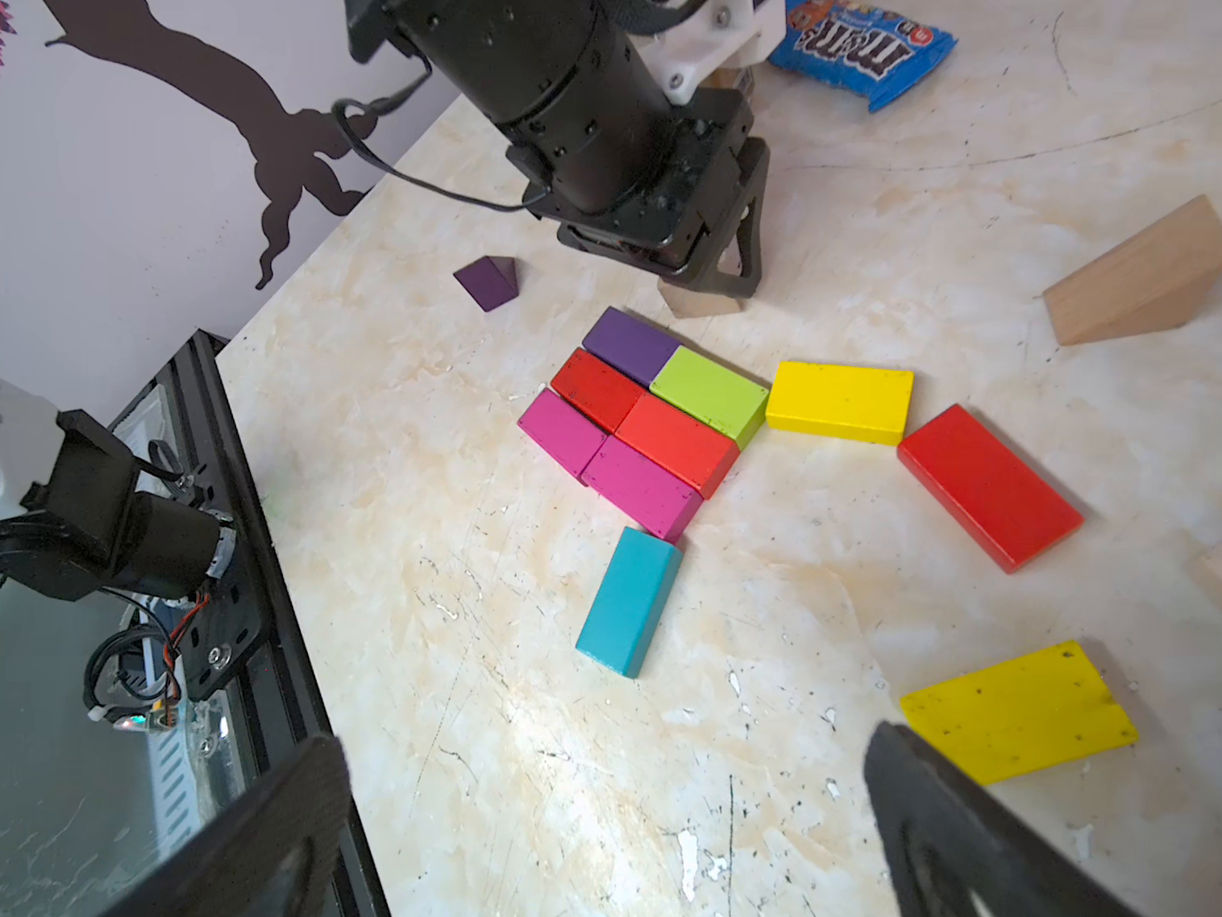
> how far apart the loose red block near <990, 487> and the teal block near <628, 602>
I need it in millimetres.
158 millimetres.
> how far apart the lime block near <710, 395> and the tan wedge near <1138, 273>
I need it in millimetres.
176 millimetres.
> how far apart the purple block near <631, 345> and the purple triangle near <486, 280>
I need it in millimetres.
134 millimetres.
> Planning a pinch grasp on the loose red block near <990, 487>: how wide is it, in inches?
1.4 inches.
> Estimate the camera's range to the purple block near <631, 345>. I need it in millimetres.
322 millimetres.
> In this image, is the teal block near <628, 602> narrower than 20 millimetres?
No.
